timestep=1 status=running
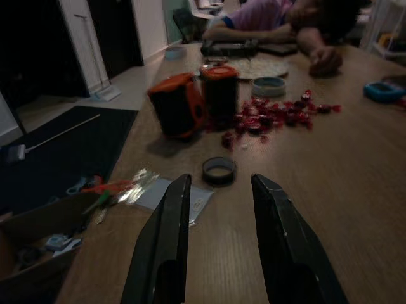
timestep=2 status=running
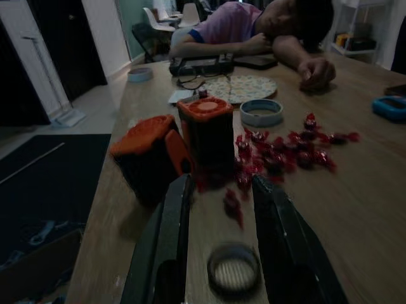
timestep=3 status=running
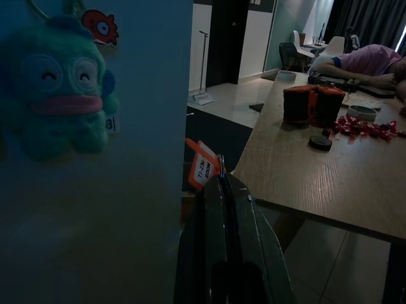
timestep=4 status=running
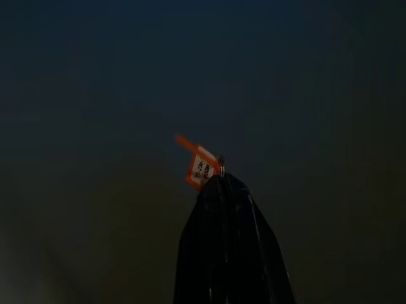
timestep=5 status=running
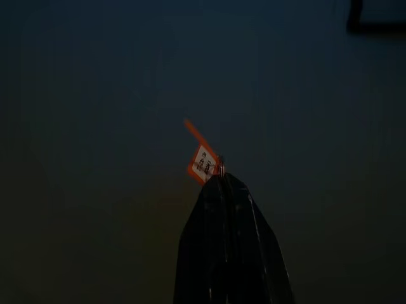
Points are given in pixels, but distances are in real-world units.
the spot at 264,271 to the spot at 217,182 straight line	3.9 centimeters
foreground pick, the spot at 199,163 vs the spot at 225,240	the spot at 225,240
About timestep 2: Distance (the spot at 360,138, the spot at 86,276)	40.1 centimeters
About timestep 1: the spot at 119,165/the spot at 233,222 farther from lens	the spot at 119,165
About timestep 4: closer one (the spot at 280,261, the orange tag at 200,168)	the spot at 280,261
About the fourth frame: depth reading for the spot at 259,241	7.2 centimeters
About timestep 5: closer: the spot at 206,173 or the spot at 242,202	the spot at 242,202
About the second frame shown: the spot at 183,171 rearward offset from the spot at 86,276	6.2 centimeters
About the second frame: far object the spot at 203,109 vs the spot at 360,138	the spot at 360,138
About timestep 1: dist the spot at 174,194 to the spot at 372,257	22.7 centimeters
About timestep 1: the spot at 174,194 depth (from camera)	8.8 centimeters
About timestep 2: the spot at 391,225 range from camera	24.3 centimeters
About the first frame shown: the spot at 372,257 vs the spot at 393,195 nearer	the spot at 372,257
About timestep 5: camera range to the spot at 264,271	6.5 centimeters
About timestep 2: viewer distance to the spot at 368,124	41.2 centimeters
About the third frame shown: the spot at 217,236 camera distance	7.0 centimeters
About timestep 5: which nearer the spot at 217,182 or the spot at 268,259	the spot at 268,259
